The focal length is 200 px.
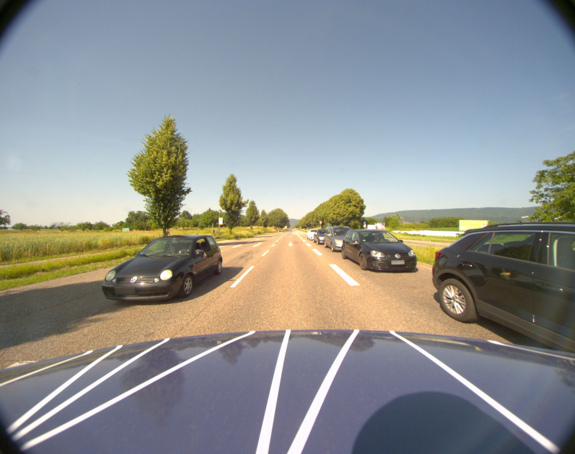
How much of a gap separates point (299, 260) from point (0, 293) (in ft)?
32.6

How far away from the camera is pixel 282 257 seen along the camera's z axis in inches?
455

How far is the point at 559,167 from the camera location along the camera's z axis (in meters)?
20.8

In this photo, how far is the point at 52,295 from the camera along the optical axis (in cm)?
559

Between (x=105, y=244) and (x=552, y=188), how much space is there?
4516 centimetres

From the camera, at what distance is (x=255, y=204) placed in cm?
5740

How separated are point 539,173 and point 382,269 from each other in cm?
3006

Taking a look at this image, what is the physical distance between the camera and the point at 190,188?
62.8 ft

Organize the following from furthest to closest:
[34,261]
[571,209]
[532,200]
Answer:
[532,200] → [571,209] → [34,261]

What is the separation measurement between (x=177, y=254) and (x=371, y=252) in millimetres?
6290

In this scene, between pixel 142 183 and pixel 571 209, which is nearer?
pixel 142 183

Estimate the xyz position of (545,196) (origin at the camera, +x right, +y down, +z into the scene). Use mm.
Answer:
(29048, -3707, 22854)

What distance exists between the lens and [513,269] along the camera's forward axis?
2.91 metres

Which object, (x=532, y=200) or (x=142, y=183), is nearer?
(x=142, y=183)

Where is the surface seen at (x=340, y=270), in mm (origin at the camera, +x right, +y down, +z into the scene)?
(1978, 1583, 7746)

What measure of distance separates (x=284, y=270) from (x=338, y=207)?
70.9m

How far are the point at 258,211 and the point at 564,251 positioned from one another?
56508 millimetres

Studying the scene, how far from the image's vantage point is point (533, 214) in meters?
22.0

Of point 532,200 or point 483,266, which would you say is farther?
point 532,200

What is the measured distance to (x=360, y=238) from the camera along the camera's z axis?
806 centimetres

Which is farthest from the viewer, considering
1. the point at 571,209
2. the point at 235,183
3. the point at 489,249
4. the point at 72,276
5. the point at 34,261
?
the point at 235,183

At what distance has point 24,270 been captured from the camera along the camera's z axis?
8.32 metres

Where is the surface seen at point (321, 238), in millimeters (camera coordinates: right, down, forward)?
(2962, 810, 18213)
